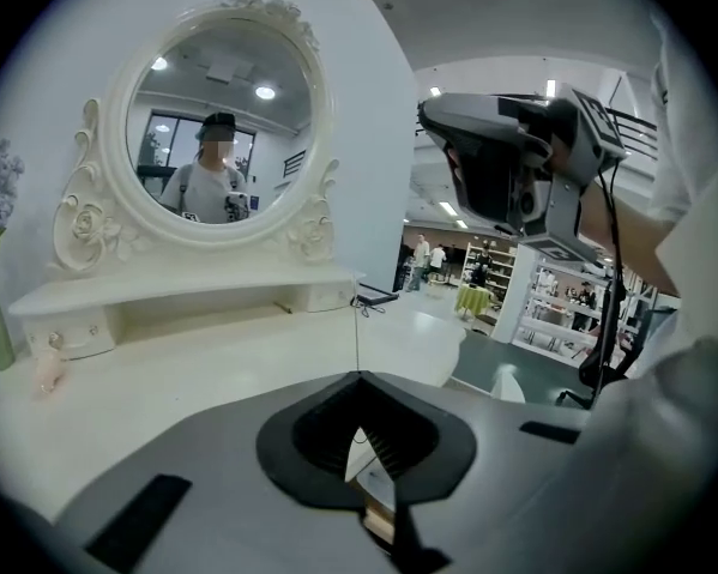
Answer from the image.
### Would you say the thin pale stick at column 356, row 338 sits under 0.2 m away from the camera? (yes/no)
No.

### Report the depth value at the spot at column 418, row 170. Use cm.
278.2

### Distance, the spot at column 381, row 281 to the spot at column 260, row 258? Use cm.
62.4

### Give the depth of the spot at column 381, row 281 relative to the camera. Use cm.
91.0

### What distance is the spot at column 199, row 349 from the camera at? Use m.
0.213

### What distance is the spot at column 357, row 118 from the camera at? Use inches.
19.2

